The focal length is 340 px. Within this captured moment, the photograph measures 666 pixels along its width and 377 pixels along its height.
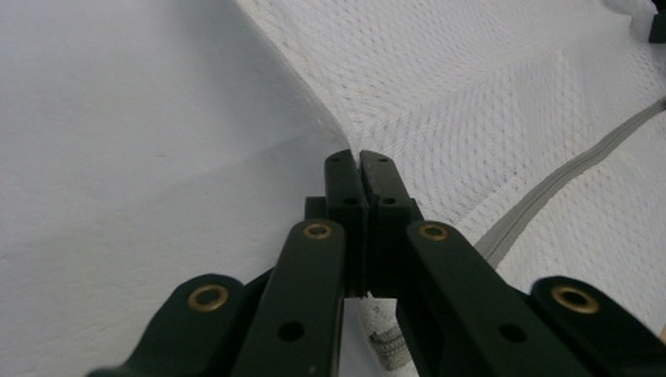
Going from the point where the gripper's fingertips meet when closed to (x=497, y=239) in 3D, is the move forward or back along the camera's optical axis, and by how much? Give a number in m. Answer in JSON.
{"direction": "forward", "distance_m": 0.043}

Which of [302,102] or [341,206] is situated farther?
[302,102]

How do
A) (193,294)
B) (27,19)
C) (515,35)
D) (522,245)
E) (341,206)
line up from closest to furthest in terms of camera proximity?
(193,294) < (341,206) < (27,19) < (522,245) < (515,35)

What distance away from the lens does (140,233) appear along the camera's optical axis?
10.1cm

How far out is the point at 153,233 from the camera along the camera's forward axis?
10.2cm

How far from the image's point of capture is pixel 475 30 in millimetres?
215

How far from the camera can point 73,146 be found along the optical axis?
0.333 feet

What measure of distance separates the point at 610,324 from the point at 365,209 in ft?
0.16

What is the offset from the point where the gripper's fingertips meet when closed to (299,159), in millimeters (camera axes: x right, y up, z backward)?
(-16, 5, -8)

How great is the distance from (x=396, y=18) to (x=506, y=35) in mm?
95

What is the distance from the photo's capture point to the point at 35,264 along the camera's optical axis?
8.9 cm

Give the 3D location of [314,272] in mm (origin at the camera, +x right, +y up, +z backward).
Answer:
(-3, -16, -63)

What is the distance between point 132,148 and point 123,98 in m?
0.02

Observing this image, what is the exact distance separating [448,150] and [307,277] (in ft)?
0.38

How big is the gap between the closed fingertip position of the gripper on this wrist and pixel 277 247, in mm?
35

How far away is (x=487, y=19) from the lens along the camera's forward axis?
226 millimetres

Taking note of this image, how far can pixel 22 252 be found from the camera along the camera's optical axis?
0.09 m

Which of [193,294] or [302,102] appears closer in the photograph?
[193,294]

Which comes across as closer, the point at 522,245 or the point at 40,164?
the point at 40,164

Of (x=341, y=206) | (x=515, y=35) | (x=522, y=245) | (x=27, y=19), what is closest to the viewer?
(x=341, y=206)

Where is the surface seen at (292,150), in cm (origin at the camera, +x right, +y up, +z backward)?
(-1.4, 1.3, -11.6)

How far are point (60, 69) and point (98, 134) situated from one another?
0.03m

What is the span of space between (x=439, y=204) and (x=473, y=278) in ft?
0.28

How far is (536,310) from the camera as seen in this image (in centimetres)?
5.9

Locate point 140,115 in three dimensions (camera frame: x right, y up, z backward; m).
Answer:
(-0.064, 0.024, -0.113)

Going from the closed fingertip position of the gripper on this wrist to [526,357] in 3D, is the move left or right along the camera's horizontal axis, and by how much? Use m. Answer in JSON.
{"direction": "right", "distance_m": 0.022}

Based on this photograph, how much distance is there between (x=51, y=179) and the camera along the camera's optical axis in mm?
96
